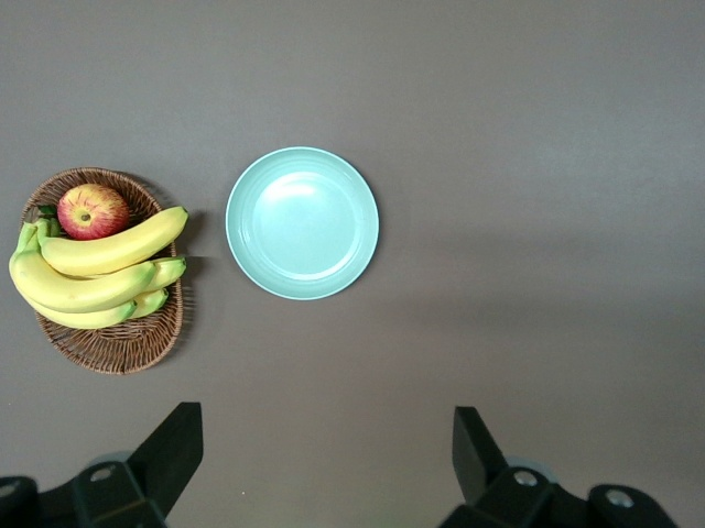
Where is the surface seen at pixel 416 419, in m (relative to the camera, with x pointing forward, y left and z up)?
(0.626, -0.090, -0.222)

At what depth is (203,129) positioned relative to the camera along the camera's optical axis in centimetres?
55.4

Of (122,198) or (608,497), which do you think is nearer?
(608,497)

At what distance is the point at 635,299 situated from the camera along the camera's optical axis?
589 millimetres

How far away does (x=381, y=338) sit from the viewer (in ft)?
1.981

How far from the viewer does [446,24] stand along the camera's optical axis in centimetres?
52.6

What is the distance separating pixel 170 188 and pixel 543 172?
0.496 metres

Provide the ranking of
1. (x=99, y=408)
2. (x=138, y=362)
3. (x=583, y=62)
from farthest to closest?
(x=99, y=408) > (x=138, y=362) > (x=583, y=62)

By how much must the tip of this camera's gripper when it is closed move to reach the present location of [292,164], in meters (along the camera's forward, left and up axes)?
(0.387, 0.072, 0.197)

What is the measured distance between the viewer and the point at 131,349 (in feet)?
1.962

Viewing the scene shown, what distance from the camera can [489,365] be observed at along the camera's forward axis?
1.999 ft

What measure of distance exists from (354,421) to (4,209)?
569 millimetres

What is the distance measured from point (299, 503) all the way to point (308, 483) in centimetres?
3.9

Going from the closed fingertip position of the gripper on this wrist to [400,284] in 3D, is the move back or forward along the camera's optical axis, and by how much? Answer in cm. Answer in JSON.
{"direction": "forward", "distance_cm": 42.5}

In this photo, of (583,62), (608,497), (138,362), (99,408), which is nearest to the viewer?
(608,497)

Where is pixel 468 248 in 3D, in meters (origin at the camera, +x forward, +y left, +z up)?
(0.578, -0.153, 0.028)

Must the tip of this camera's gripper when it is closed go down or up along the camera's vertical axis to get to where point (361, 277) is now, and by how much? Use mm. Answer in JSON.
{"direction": "up", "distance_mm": 50}

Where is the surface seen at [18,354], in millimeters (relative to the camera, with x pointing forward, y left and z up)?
(619, 494, -126)

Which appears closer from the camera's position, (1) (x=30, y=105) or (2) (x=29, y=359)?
(1) (x=30, y=105)

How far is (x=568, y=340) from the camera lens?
60.1 centimetres

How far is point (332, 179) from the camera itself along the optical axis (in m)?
0.557

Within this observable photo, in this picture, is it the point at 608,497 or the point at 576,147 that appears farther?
the point at 576,147

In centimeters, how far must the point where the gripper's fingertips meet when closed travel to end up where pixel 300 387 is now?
47.4

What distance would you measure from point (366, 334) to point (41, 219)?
0.438m

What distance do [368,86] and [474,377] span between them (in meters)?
0.425

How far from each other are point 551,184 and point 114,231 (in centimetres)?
56.2

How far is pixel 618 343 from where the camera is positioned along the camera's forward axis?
1.973 feet
